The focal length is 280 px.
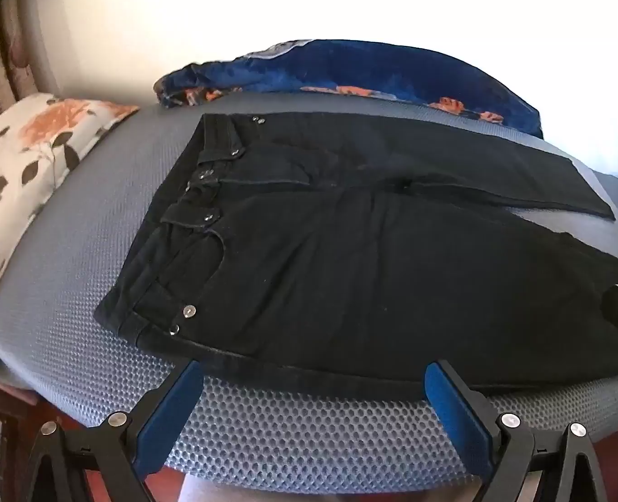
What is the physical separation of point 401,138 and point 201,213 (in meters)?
0.297

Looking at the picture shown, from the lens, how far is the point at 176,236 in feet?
0.814

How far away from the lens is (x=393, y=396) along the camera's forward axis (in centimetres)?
17.0

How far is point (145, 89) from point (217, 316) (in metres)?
0.715

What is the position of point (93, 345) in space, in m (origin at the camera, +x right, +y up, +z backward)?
(-0.199, -0.081, -0.190)

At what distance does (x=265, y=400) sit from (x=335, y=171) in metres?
0.235

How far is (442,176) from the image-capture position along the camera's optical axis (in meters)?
0.301

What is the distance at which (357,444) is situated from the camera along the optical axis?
0.477 ft

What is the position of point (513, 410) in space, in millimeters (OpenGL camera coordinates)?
(162, -120, -149)

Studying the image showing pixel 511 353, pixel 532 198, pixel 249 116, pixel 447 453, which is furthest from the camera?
pixel 249 116

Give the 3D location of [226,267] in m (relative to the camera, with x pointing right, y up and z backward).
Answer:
(-0.070, -0.013, -0.231)

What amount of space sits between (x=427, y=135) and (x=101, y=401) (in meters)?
0.525

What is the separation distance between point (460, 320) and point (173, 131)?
507 millimetres

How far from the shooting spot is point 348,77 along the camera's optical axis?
447 millimetres

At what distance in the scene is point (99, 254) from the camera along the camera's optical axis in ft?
0.842

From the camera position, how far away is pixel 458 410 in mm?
73

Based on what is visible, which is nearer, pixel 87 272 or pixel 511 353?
pixel 511 353

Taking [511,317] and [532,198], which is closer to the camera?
[511,317]

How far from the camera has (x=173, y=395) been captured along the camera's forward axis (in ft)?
0.259

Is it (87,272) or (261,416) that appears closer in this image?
(261,416)

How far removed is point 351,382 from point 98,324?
23.3cm

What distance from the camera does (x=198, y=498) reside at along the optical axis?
0.408 feet

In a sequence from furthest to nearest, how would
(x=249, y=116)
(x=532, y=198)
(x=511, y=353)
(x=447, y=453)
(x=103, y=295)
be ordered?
(x=249, y=116) → (x=532, y=198) → (x=103, y=295) → (x=511, y=353) → (x=447, y=453)
